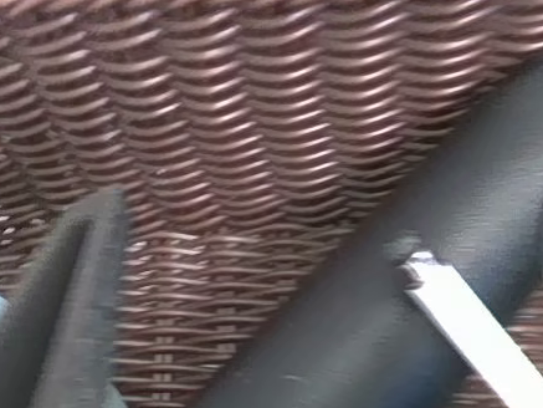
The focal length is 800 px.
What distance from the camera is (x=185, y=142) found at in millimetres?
239

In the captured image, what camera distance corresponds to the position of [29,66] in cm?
21.5

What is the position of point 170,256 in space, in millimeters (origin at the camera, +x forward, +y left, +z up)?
(273, 34, -18)

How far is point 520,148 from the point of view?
20.1cm

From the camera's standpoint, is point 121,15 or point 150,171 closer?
point 121,15

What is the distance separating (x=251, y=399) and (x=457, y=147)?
8.3 cm

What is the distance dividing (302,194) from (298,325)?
0.074 metres

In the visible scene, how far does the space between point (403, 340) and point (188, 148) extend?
0.300 ft

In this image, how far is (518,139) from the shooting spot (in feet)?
0.663

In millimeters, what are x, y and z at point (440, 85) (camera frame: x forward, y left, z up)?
(220, -46, 32)

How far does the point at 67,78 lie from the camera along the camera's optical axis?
21.8 cm

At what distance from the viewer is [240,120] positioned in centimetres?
23.1

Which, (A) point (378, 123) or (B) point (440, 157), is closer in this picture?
(B) point (440, 157)

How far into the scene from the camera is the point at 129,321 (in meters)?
0.264

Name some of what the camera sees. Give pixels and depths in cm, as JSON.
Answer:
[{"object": "white pen", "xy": [522, 388], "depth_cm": 19.5}]

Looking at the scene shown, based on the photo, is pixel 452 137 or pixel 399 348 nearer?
pixel 399 348

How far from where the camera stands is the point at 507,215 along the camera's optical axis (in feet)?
0.638

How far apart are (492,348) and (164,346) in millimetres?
111
